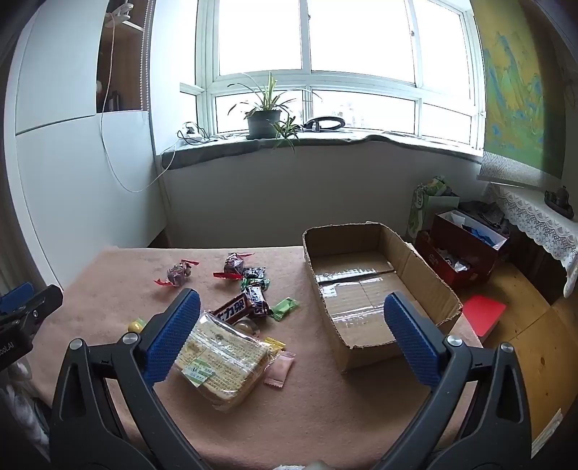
Prompt: Can you estimate how far the green sachet located at (286, 309) is from the pink sachet located at (280, 368)? (Unit: cm) Digits only.
Response: 10.0

Prompt: Distance from camera to the box located at (361, 289): does it exceed 40 centimetres? Return a boolean.
Response: False

Prompt: How far is the pink sachet located at (280, 368) from where the picture was taken? (Unit: cm) Digits only.
Response: 22.6

Prompt: What's the distance to the chocolate bar located at (235, 307) from the camera position? (Unit: cm) Digits only.
Response: 28.8

Prompt: distance camera the green sachet located at (286, 309)
(Unit: cm) Digits only.
Response: 31.5

